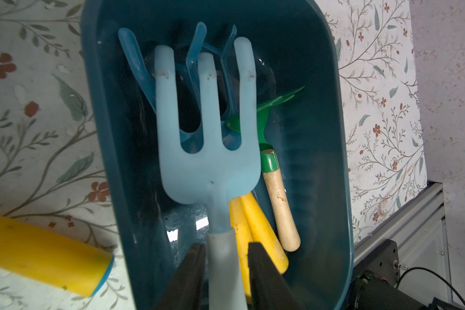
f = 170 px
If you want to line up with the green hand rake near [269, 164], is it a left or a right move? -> right
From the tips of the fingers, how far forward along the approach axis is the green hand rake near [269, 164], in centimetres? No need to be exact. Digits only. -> 8
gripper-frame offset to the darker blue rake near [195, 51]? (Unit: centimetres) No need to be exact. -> left: 2; up: 9; forward: 6
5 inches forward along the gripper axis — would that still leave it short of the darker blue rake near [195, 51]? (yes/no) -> No.
